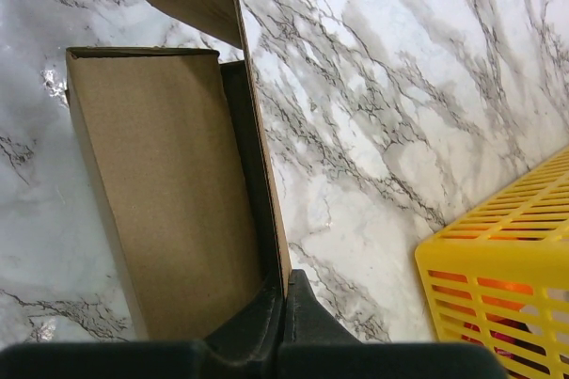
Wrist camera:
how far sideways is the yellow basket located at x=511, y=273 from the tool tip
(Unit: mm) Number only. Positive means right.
137

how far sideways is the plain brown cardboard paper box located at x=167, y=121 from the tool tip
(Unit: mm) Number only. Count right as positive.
-40

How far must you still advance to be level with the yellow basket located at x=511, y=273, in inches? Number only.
1.8

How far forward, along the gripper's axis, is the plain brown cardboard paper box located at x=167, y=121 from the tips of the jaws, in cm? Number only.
2.8

